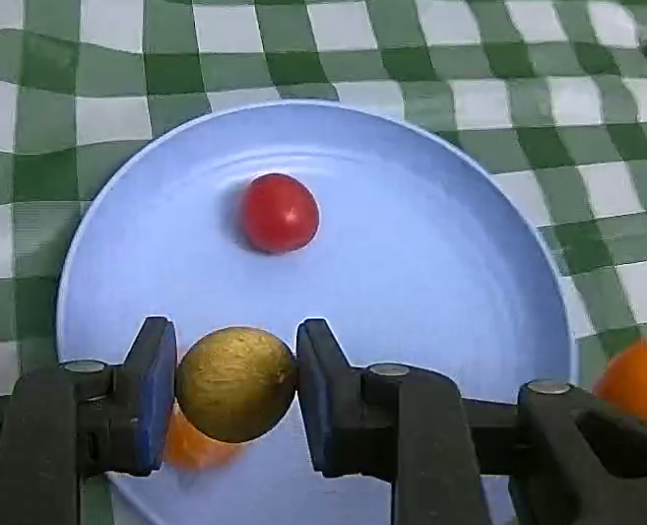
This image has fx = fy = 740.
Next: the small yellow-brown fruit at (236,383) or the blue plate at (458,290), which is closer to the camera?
the small yellow-brown fruit
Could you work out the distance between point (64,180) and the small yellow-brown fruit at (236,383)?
approx. 19.1 cm
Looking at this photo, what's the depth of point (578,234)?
approx. 34.0 cm
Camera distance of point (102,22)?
approx. 32.4 cm
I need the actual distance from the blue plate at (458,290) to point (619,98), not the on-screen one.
approx. 17.4 cm
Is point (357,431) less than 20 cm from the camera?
yes
